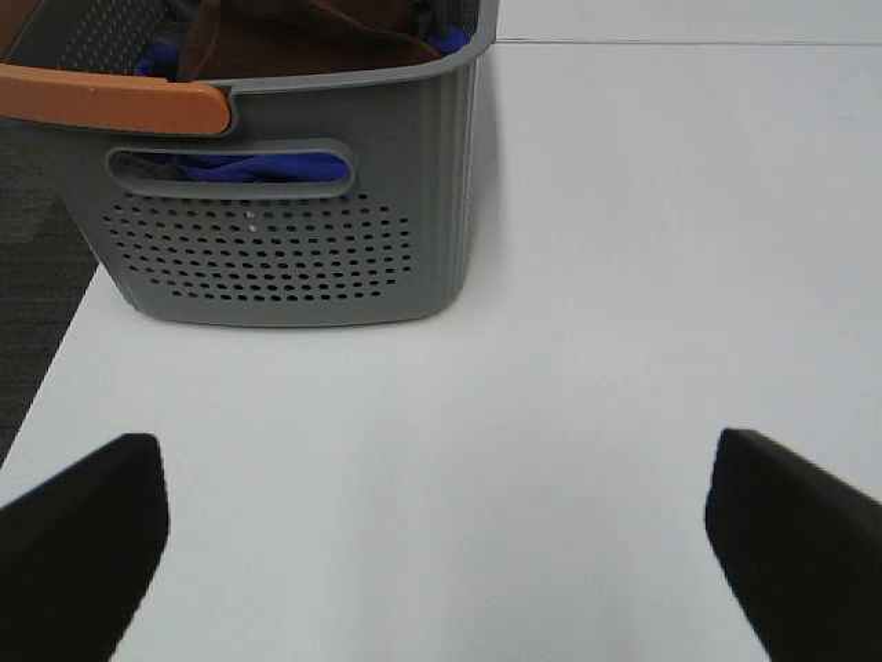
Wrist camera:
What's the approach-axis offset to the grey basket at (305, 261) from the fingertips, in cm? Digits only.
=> 27.6
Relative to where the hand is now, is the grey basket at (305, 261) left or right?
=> left
